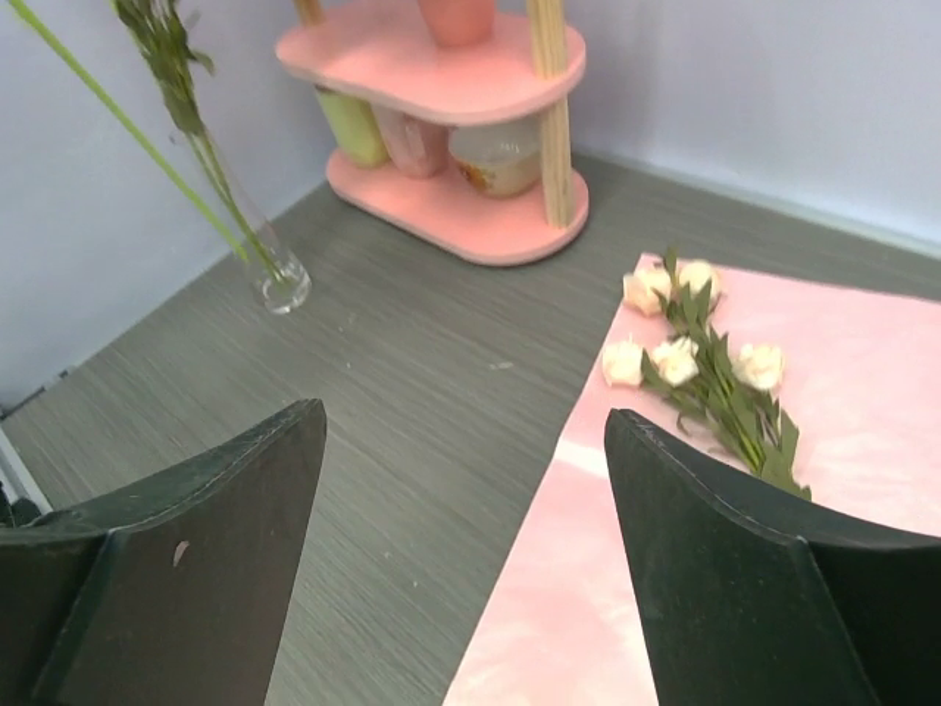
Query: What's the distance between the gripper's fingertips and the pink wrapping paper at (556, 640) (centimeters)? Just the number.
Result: 30.7
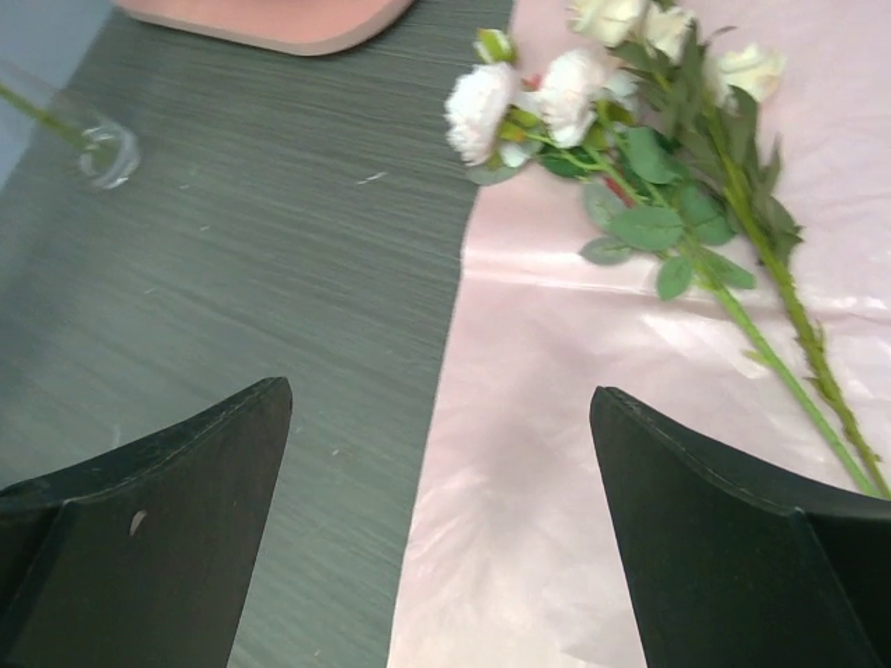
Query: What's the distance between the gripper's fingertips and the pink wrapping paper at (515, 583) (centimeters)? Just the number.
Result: 21.0
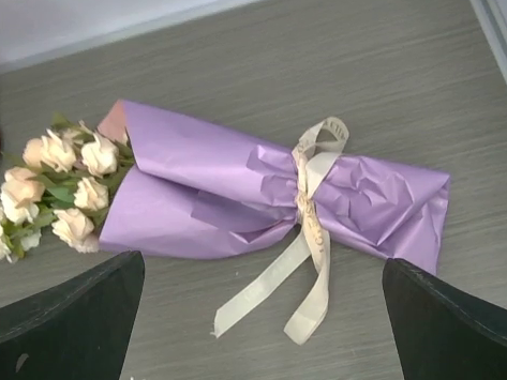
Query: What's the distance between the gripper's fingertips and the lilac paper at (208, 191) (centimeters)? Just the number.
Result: 31.9
